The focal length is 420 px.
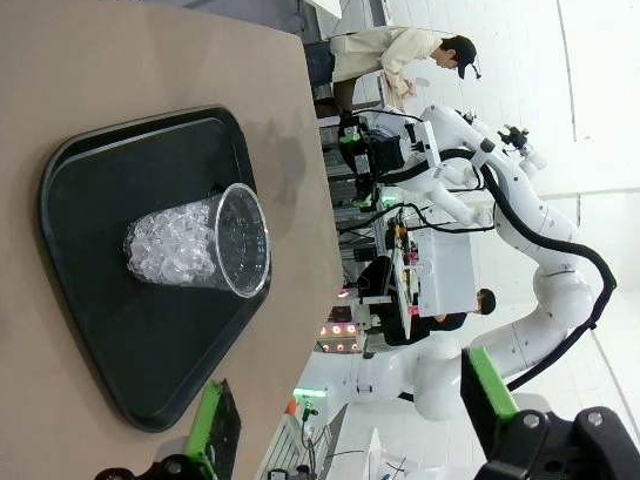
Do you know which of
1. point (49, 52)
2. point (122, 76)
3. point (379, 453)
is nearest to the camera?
point (49, 52)

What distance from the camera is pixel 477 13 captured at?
141.31 inches

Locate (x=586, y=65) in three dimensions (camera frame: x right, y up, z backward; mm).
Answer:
(2643, 1804, -3414)

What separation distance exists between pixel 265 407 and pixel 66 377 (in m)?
0.367

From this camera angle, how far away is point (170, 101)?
0.422 m

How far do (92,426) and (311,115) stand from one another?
0.764 metres

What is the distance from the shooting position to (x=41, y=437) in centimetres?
23.7

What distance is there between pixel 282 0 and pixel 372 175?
11.471ft

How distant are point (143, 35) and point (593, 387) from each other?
147.84 inches

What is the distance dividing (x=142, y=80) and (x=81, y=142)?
0.392ft

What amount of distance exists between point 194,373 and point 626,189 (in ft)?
15.593

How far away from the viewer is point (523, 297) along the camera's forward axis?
4.287 m

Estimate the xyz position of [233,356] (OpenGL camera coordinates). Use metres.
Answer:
(-0.111, -0.146, -0.515)

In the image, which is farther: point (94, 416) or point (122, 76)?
point (122, 76)

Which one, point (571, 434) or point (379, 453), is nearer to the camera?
point (571, 434)

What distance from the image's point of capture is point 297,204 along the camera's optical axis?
2.549ft

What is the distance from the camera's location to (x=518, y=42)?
11.742 feet

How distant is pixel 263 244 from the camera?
38.2 centimetres

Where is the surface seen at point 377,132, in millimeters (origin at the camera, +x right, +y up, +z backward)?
(96, 185, -700)

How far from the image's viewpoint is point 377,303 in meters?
3.139

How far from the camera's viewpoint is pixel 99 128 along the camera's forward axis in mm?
308

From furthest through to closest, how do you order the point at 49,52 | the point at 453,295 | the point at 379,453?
the point at 453,295
the point at 379,453
the point at 49,52

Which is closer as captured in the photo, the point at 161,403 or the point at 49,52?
the point at 49,52
